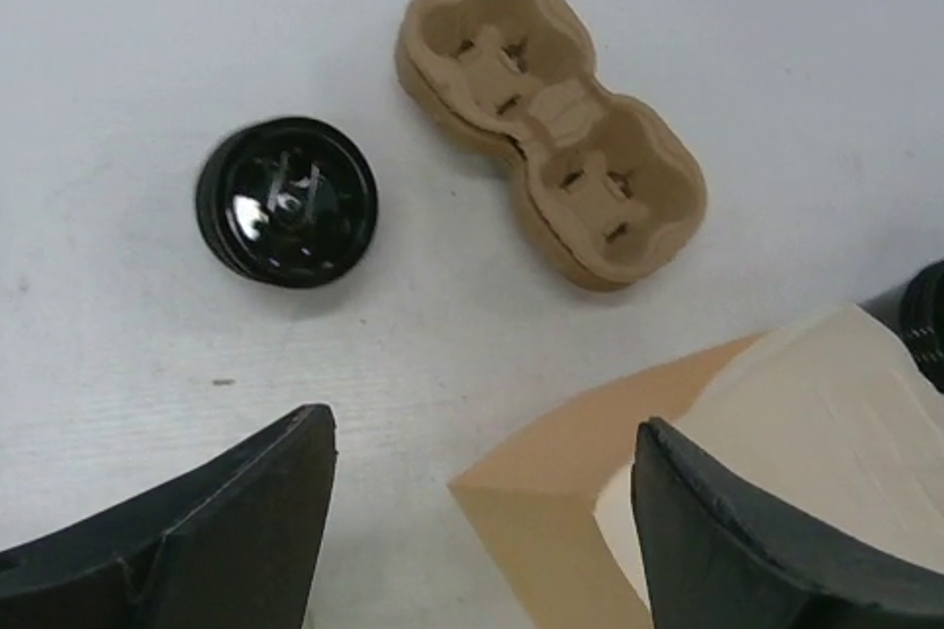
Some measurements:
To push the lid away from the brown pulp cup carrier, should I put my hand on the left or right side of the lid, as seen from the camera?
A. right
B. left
A. right
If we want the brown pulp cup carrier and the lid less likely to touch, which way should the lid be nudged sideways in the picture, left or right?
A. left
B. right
A. left
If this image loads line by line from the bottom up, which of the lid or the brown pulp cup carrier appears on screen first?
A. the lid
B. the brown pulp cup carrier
A. the lid
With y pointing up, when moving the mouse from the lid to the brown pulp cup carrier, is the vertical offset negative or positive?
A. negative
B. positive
B. positive
